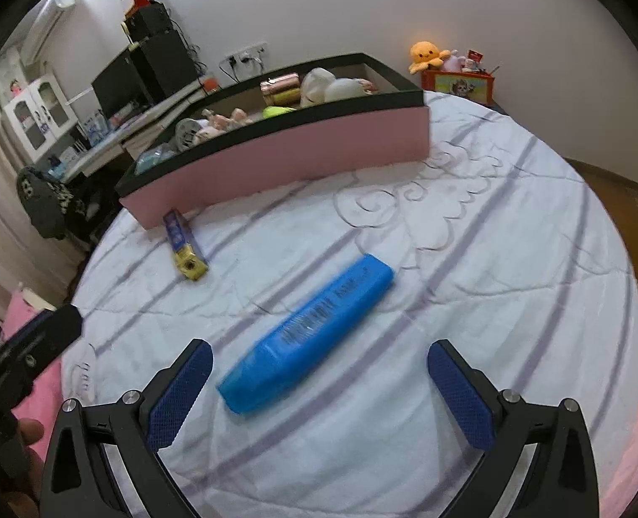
Prompt: From the camera, how far is the tray located at (281,162)?
[A] 12 centimetres
[B] 19 centimetres
Response: B

Prompt: From the camera, how far is the blue highlighter located at (309,332)?
[A] 16 centimetres
[B] 11 centimetres
Response: B

Prompt: From the camera, how far is the spot at pixel (488,310)?
[A] 10 centimetres
[B] 22 centimetres
Response: A

Prompt: From the camera, how far is the spot at pixel (466,139)?
[A] 38 centimetres
[B] 19 centimetres
Response: B

Prompt: From the camera, how far is the spot at pixel (421,270)?
[A] 13 centimetres
[B] 21 centimetres
[C] 36 centimetres
[D] 8 centimetres
Response: A

